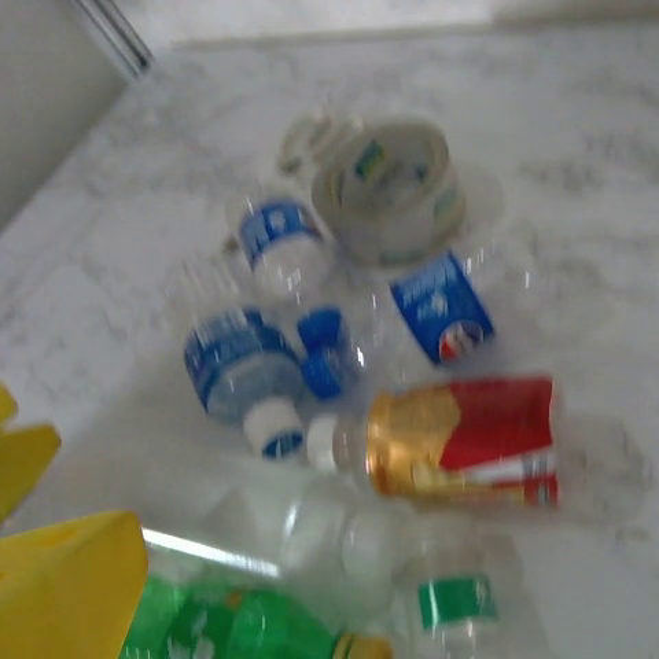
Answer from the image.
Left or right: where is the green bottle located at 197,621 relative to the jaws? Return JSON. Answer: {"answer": "left"}
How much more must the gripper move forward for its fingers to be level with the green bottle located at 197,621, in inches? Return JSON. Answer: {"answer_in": 3.7}
